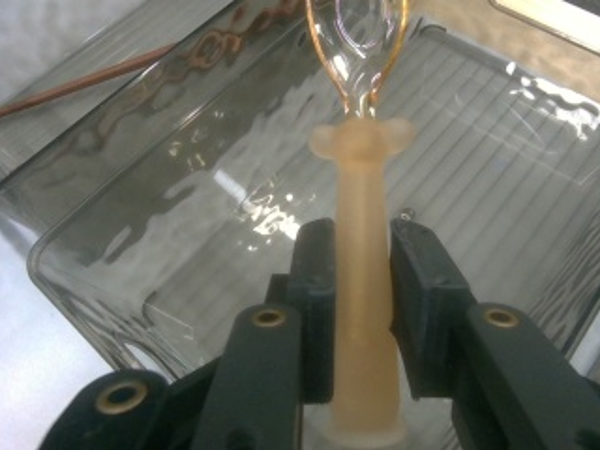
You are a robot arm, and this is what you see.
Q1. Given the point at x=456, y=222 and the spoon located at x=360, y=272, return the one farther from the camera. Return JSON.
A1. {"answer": "point at x=456, y=222"}

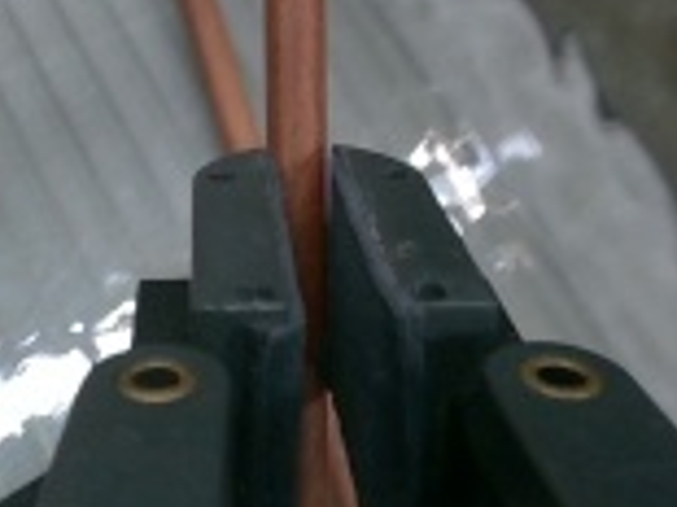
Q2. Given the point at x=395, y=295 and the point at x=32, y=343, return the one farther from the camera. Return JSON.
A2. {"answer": "point at x=32, y=343"}

